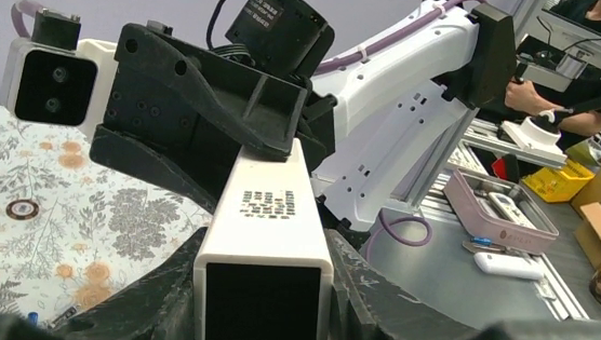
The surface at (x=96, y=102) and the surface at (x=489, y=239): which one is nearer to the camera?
The nearer one is the surface at (x=96, y=102).

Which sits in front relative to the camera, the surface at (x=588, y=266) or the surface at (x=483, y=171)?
Looks like the surface at (x=483, y=171).

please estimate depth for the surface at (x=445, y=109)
Roughly 0.523 metres.

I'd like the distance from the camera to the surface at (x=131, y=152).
It's about 0.241 metres away.

